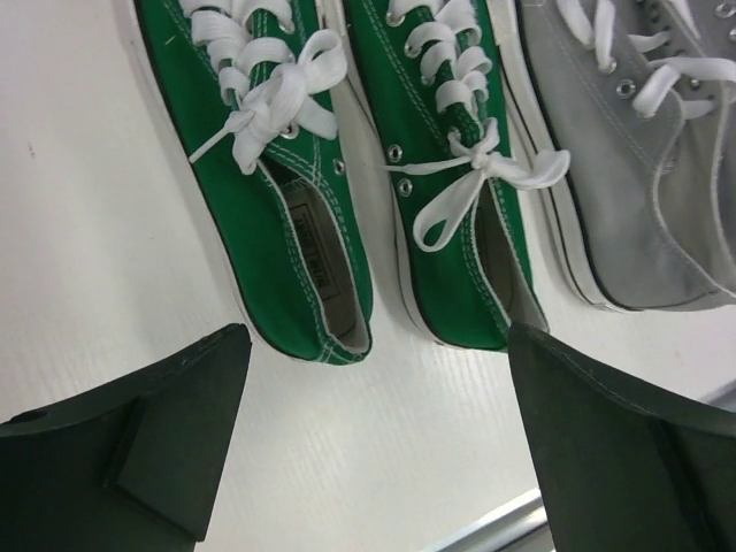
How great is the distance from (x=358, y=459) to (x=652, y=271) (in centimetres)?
19.1

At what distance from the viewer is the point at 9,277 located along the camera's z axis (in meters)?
0.212

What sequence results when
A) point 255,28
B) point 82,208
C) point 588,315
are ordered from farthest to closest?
1. point 588,315
2. point 82,208
3. point 255,28

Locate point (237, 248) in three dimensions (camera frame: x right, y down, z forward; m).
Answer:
(-0.061, -0.012, 0.201)

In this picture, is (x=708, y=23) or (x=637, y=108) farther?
(x=708, y=23)

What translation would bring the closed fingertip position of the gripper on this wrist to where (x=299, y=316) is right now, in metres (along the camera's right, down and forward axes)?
(-0.032, -0.002, 0.041)

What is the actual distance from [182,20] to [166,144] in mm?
60

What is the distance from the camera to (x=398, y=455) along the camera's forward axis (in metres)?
0.256

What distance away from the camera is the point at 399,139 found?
22.0cm

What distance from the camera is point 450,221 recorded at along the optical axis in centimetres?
19.8

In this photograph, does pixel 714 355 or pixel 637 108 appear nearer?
pixel 637 108

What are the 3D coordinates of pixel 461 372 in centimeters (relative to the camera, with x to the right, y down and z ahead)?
(5.2, 5.6, 26.6)

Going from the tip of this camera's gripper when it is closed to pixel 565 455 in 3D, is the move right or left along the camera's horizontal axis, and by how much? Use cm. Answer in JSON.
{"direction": "right", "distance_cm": 4.3}

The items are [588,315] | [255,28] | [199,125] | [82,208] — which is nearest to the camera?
[255,28]

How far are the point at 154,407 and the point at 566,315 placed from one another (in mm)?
256

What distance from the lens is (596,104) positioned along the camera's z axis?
0.793 feet

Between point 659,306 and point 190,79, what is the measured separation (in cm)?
26.5

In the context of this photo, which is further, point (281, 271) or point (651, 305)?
point (651, 305)

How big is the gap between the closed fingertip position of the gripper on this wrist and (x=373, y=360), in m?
0.108

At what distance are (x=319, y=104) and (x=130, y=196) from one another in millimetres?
114

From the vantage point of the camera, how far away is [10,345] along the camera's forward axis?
21.2cm

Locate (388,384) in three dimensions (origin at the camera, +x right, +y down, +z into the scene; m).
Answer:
(0.008, 0.061, 0.255)

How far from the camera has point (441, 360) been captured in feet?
0.864

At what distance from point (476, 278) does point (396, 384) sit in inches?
3.39

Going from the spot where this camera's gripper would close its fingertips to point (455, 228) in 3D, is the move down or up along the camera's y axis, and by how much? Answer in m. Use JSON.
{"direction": "up", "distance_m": 0.040}

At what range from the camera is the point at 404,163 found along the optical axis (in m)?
0.221

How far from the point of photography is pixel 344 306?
0.189 m
